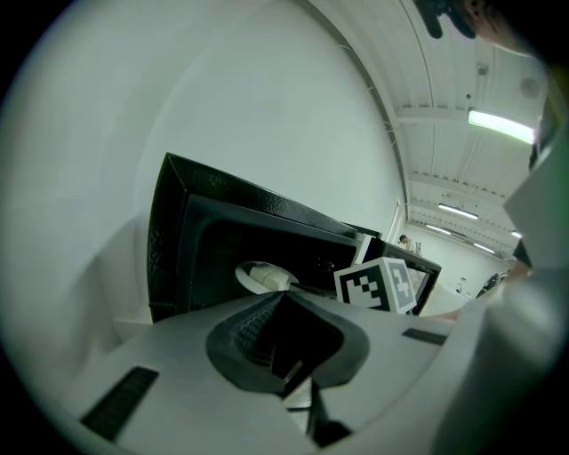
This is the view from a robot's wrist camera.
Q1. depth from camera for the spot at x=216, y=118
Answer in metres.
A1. 0.400 metres

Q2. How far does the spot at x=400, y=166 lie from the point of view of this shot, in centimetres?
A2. 204.0 centimetres

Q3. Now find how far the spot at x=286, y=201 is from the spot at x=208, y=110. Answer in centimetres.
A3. 56.2 centimetres

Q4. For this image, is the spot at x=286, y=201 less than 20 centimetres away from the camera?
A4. Yes

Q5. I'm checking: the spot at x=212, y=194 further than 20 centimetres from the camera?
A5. No

